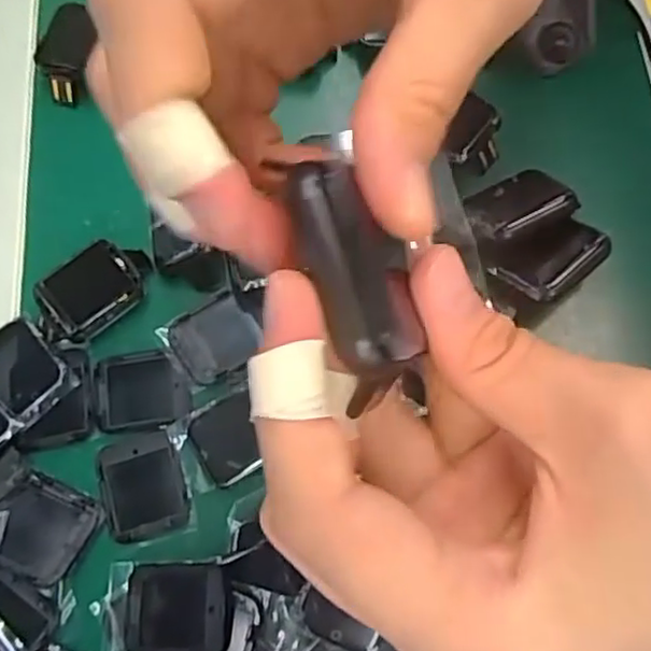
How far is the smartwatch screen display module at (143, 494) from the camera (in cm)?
27.7
